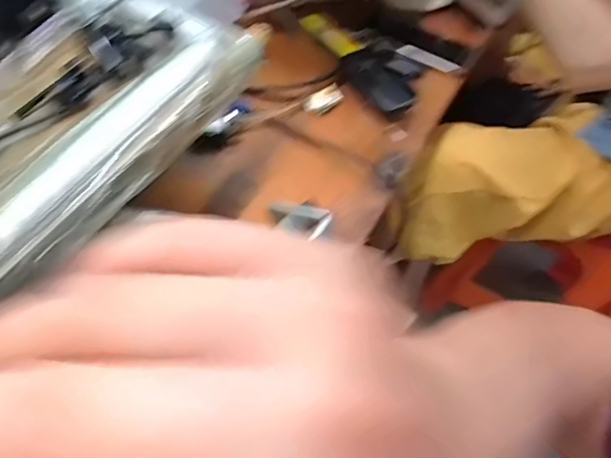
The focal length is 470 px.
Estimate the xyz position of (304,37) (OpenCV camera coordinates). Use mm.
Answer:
(-3, -259, 629)

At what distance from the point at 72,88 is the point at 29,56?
0.045m

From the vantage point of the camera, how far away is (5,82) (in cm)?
29.9

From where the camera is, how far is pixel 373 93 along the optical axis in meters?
0.569

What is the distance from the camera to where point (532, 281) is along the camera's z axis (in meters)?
1.361

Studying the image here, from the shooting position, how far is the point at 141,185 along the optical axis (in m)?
0.287

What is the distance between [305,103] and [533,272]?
1.058 metres

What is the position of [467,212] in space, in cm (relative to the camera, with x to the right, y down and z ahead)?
(24.1, -2.5, 71.8)

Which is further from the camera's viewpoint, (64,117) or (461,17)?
(461,17)

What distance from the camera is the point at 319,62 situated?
23.57 inches

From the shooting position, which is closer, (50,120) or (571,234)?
(50,120)

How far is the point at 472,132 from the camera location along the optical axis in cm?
67.6

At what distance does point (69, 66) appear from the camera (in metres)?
0.308

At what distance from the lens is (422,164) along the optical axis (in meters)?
0.644

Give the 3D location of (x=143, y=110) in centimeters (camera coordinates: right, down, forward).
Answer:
(-10.6, -7.7, 29.3)

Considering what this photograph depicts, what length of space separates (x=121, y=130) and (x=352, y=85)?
0.360 metres

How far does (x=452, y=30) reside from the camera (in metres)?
0.716

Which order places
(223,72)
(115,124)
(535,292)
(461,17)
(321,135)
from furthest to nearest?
(535,292)
(461,17)
(321,135)
(223,72)
(115,124)

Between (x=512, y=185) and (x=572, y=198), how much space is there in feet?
0.389

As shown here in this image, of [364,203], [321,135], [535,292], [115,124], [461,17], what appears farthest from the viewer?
[535,292]

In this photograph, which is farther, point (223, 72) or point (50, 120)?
point (223, 72)

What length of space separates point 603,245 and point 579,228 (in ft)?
0.525

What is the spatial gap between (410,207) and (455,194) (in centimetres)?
6.3
